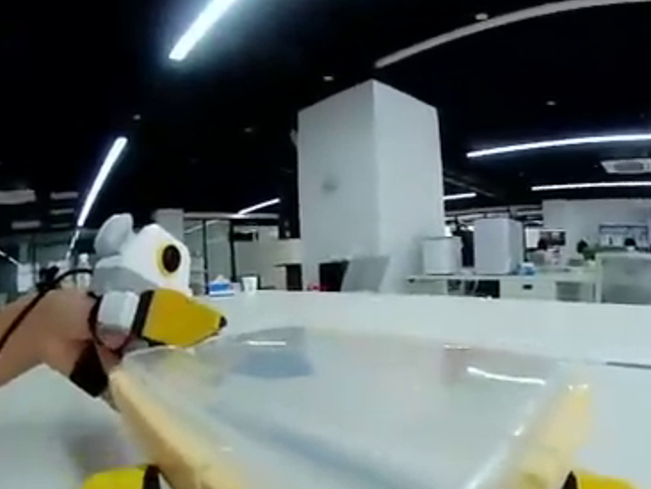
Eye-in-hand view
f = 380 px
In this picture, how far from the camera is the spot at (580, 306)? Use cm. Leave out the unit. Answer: 77.9
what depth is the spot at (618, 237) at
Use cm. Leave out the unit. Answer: 477.1
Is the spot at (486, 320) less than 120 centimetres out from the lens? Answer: yes
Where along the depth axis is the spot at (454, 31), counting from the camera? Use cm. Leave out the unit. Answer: 254.6
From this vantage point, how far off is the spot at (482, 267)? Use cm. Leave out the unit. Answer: 250.9
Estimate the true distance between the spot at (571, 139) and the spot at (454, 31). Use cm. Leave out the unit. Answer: 259.8
